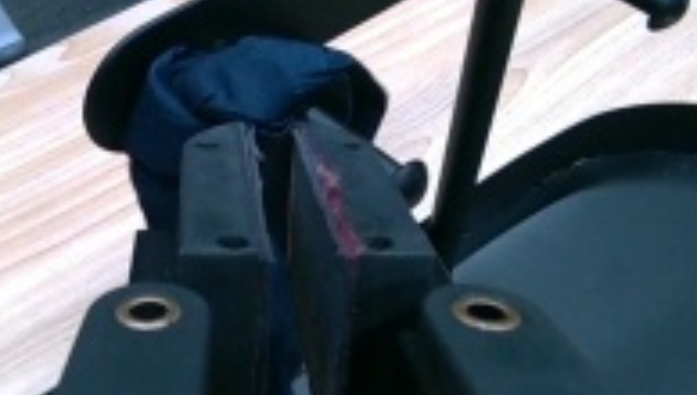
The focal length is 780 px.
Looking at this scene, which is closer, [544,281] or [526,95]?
[544,281]

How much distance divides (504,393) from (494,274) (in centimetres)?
26.3

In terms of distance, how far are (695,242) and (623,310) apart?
0.046m

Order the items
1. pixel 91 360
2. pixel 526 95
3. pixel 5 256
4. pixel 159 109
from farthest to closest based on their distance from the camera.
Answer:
pixel 526 95
pixel 5 256
pixel 159 109
pixel 91 360

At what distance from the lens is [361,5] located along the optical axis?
0.480 ft

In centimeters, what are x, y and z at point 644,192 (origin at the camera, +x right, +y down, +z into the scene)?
(11.9, -0.3, 35.1)

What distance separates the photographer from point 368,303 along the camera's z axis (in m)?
0.078

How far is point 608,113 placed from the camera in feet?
1.107

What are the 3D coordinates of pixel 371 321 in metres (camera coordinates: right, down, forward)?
(0.002, 0.012, 0.079)

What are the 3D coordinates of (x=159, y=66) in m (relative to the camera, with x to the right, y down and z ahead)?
(-0.024, -0.017, 0.097)

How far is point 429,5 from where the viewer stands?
1.414 feet

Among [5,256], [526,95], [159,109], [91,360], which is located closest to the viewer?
[91,360]

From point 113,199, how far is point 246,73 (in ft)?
0.842

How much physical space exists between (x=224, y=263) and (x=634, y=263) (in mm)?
282

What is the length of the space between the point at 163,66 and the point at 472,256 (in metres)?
0.245

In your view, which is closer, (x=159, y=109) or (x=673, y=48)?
(x=159, y=109)

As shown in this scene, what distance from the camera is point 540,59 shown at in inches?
15.95

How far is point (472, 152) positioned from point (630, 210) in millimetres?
125

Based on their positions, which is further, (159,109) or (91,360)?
(159,109)

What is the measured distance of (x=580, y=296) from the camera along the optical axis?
0.320m

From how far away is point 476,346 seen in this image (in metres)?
0.070

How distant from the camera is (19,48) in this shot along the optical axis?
51.87 inches

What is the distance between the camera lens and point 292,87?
10.8cm
